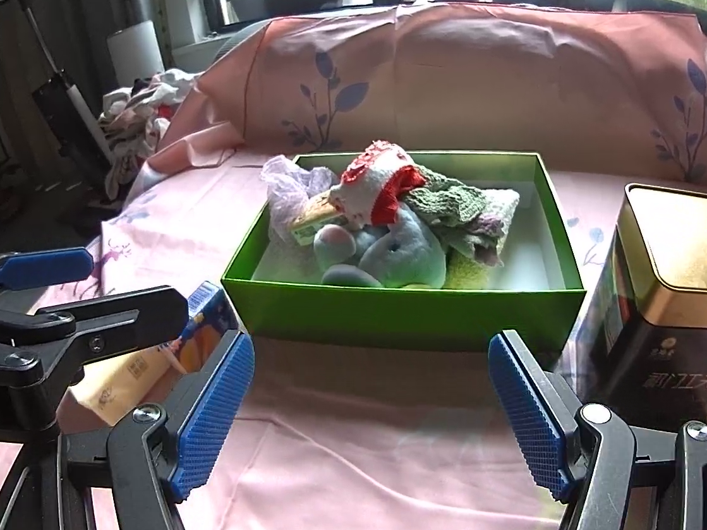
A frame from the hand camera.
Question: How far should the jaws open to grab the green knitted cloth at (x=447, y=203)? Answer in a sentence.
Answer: Side to side, the width of the green knitted cloth at (x=447, y=203) is about 0.056 m.

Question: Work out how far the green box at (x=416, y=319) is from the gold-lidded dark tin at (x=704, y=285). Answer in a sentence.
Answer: The green box at (x=416, y=319) and the gold-lidded dark tin at (x=704, y=285) are 0.191 m apart.

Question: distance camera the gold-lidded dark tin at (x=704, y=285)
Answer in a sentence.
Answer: The gold-lidded dark tin at (x=704, y=285) lies at roughly 0.133 m from the camera.

